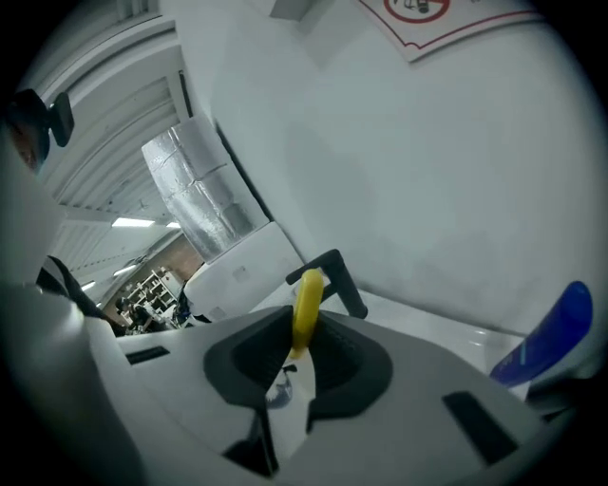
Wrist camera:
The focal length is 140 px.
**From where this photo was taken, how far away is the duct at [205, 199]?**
approximately 54.1 cm

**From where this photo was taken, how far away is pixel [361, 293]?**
approximately 34.2 cm

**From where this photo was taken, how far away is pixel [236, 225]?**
approximately 60.0 cm

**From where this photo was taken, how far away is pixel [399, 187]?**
approximately 16.8 cm

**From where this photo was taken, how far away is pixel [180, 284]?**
approximately 404.1 cm

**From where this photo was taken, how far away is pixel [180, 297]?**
approximately 115.0 cm

